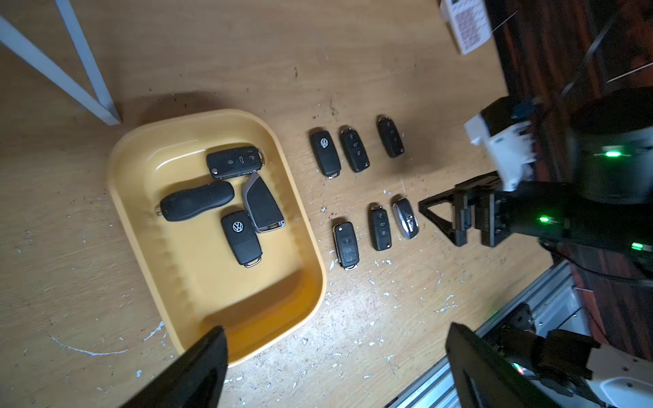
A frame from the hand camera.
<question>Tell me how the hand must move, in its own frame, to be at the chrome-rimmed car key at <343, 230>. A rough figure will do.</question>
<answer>1 centimetre to the right, 10 centimetres down, 24 centimetres forward</answer>
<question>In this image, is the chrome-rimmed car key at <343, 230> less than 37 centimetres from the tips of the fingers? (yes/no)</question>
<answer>yes</answer>
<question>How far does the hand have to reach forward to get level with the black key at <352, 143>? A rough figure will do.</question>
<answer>~32 centimetres</answer>
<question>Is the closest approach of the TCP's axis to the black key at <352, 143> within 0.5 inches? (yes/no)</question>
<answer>no</answer>
